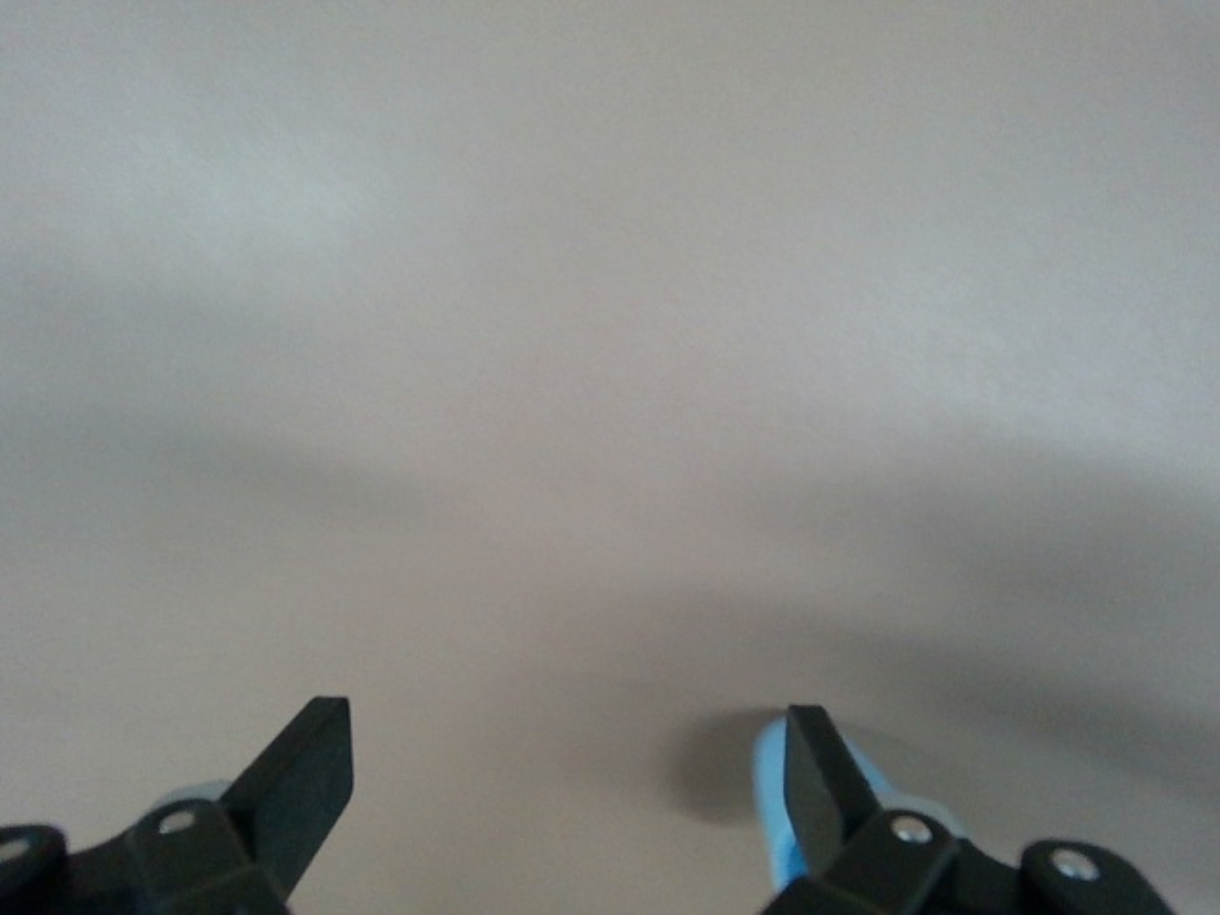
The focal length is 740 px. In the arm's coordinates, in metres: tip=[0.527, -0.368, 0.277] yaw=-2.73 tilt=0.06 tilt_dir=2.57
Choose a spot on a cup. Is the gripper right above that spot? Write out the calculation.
Cup: pixel (769, 778)
Going straight down, the gripper lands at: (583, 503)
Gap right in the image ~ 0.106 m
Gap up in the image ~ -0.157 m
Image right, in the arm's axes = (cos(yaw), sin(yaw)) = (cos(-2.73), sin(-2.73)) = (-0.916, -0.400)
Image up, in the arm's axes = (-sin(yaw), cos(yaw)) = (0.400, -0.916)
Move = gap right * image right + gap up * image up = 0.106 * (-0.916, -0.400) + (-0.157) * (0.400, -0.916) = (-0.160, 0.101) m
New position = tip + move = (0.527, -0.368) + (-0.160, 0.101) = (0.367, -0.267) m
Distance to move = sqrt((-0.160)**2 + 0.101**2) = 0.189 m
Lined up (within 0.02 m)? 0.189 >= 0.02, so no
